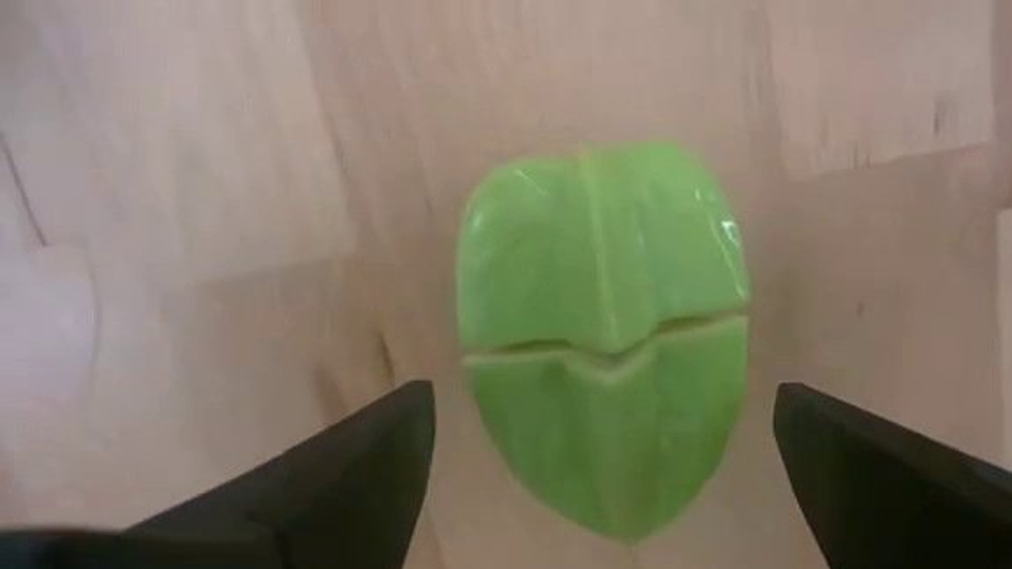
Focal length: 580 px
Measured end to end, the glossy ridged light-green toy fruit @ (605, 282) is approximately 6.9 cm.
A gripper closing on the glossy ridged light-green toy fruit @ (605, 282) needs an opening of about 4.9 cm.
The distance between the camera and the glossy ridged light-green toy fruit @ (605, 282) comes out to 9.2 cm.
